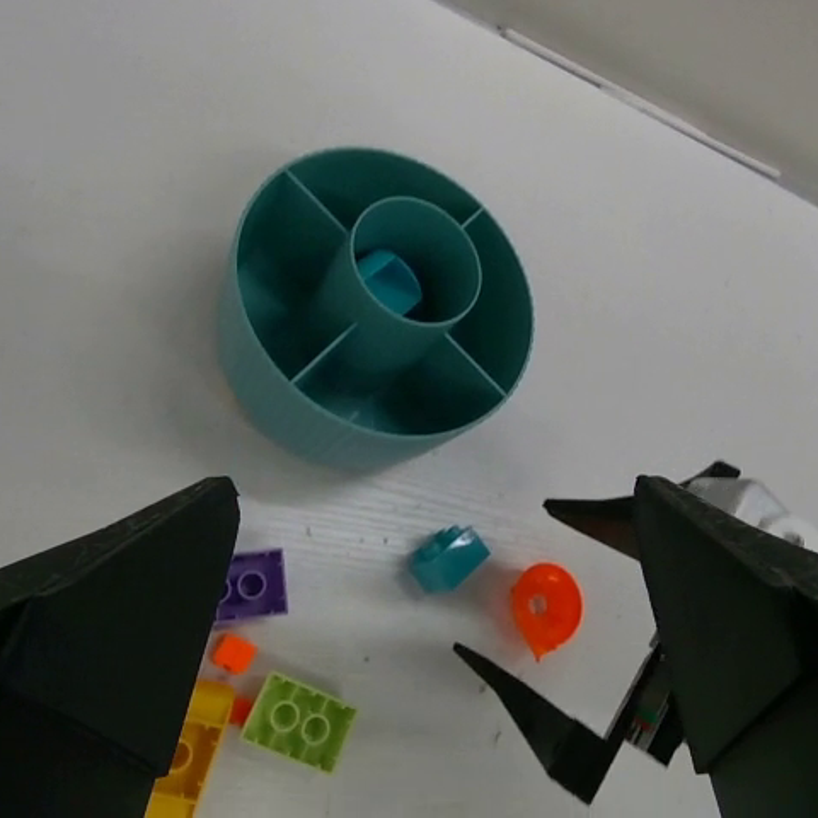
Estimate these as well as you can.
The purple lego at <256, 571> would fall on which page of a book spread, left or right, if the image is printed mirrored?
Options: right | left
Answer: right
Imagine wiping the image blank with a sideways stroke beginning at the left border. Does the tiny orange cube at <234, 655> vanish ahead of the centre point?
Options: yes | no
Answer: yes
